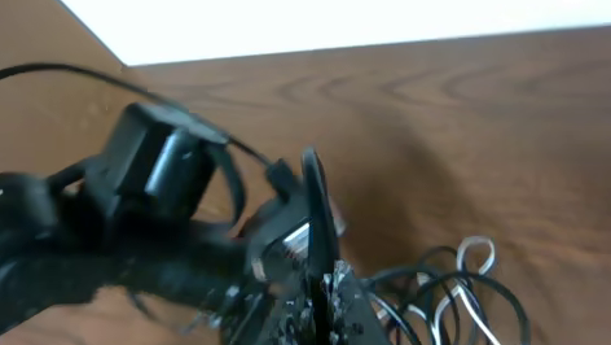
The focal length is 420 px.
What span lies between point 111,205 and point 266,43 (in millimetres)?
617

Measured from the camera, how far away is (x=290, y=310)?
82mm

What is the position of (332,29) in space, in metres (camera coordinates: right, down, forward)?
(0.046, -0.250, 0.723)

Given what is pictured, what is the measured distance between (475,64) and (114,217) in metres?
0.545

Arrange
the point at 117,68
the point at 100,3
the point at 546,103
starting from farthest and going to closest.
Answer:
the point at 117,68 → the point at 100,3 → the point at 546,103

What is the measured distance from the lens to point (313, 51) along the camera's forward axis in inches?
30.75

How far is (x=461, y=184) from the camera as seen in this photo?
523mm

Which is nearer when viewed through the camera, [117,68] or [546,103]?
[546,103]

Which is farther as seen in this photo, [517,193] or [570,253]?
[517,193]

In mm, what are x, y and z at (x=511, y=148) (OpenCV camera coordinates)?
(259, -30, 521)

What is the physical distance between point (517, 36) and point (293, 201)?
19.26 inches

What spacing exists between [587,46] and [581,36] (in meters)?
0.019

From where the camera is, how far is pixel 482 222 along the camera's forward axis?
48.9cm

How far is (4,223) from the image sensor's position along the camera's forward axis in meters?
0.230

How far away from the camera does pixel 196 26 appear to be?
835 mm

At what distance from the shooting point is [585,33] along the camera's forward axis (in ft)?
1.849

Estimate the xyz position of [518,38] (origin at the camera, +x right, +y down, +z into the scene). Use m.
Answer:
(0.314, -0.197, 0.605)

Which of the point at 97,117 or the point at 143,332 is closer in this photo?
the point at 143,332

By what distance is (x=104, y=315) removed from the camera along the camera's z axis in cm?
64.9

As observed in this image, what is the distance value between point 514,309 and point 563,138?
8.60 inches

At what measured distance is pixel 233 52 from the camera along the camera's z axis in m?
0.869

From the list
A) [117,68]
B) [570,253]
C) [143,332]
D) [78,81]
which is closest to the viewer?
[570,253]

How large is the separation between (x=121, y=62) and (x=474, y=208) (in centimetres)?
91.9
